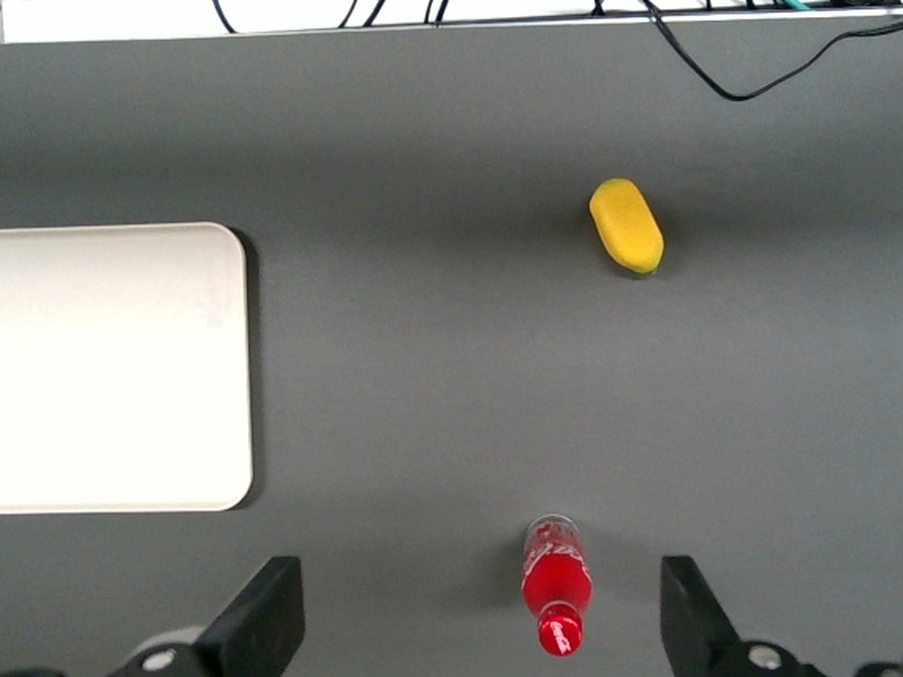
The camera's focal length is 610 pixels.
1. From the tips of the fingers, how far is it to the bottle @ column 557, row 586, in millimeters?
It measures 280 millimeters.
